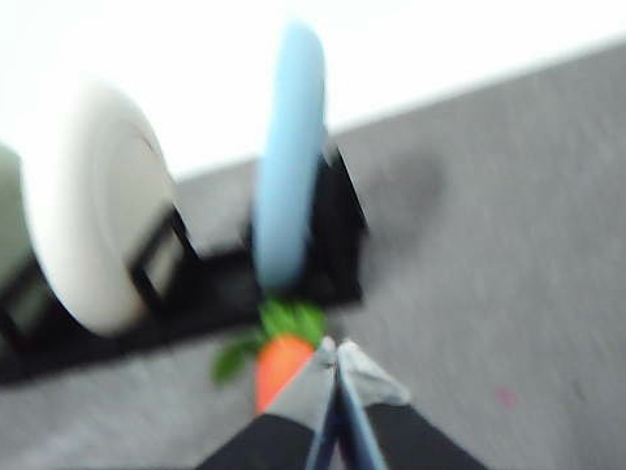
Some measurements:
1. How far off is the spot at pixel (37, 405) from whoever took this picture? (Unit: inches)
~18.7 in
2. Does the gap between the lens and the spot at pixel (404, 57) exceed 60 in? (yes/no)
No
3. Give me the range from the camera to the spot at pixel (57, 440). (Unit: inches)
~16.7 in
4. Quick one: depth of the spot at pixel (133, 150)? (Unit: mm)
~469 mm
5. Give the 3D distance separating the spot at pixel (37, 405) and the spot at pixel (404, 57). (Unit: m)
~0.555 m
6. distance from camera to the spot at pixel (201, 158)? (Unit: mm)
~846 mm
